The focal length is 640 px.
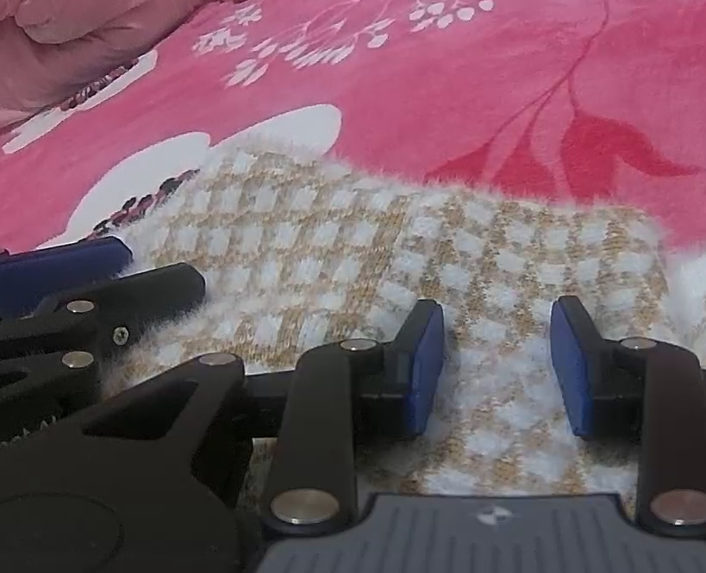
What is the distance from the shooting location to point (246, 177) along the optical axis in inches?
7.03

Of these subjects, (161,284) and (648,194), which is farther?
(648,194)

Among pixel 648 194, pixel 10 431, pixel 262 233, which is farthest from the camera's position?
pixel 648 194

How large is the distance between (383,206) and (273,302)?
3.7 centimetres

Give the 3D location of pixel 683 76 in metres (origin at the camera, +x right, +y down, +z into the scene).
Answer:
(0.161, -0.101, 0.276)

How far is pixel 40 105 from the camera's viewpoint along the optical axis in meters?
0.685

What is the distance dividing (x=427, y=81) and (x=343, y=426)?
31.5 centimetres

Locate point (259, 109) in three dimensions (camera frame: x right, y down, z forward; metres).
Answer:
(-0.065, -0.115, 0.419)

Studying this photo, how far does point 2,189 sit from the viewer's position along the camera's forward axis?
0.533 meters

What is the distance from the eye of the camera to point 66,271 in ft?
0.618

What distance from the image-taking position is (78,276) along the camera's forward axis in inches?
7.55

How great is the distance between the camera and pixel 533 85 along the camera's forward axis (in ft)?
1.047

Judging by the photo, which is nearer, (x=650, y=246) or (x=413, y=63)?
(x=650, y=246)

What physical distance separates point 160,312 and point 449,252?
77 millimetres

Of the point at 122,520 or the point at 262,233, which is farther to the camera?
the point at 262,233

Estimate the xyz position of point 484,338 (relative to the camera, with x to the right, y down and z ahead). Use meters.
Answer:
(0.027, 0.011, 0.135)

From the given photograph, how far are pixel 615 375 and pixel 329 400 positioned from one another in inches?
1.76

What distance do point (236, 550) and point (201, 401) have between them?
0.094 feet

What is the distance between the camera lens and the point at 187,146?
421 millimetres

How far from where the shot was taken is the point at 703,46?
28.6 cm

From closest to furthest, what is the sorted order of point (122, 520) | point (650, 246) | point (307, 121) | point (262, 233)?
point (122, 520) < point (650, 246) < point (262, 233) < point (307, 121)

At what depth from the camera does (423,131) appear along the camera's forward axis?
32.2 cm

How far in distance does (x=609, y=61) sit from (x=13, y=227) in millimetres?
434
